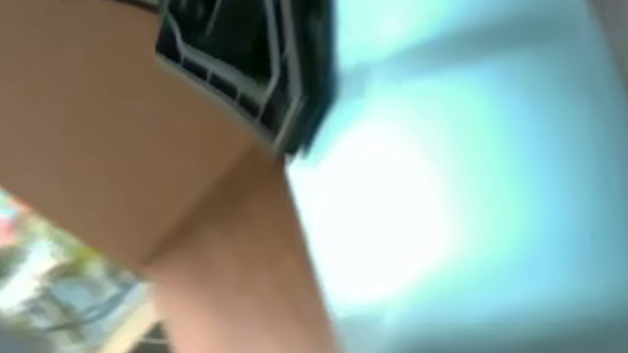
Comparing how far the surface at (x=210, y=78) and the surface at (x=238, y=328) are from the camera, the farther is the surface at (x=238, y=328).
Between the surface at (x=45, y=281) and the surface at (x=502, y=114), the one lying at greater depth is the surface at (x=45, y=281).
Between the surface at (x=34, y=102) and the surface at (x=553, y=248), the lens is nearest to the surface at (x=553, y=248).
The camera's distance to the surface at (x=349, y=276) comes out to 13.3cm.
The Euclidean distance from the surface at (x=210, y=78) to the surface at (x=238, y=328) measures 66.5cm.
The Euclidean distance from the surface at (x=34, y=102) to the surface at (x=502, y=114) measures 86.3cm.
